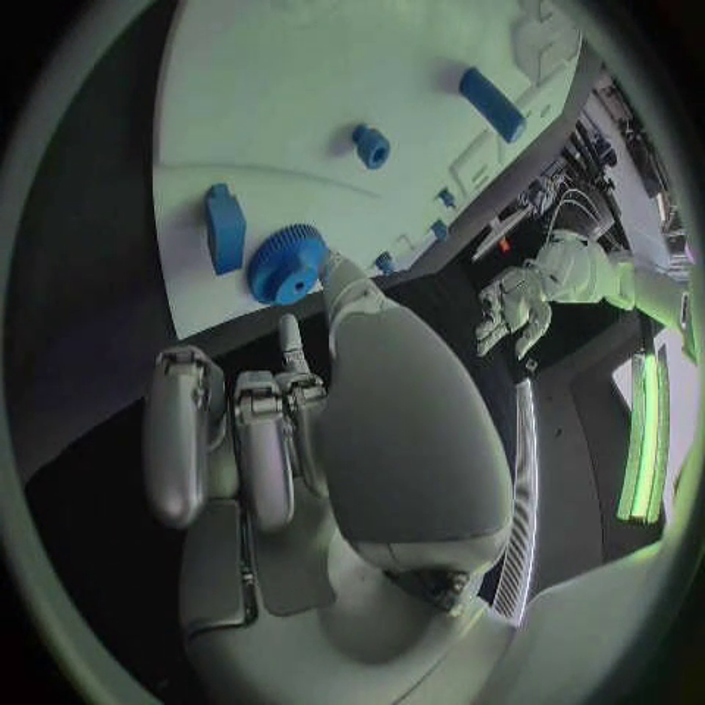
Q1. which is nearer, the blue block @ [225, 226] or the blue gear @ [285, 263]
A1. the blue block

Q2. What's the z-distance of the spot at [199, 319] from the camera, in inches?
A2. about 4.6 in

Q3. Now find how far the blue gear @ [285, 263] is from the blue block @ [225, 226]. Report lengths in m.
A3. about 0.060 m

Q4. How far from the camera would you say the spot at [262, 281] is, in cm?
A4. about 11.7 cm

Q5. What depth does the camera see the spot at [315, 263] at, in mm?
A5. about 129 mm

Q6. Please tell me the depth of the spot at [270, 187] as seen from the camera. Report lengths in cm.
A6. about 7.8 cm

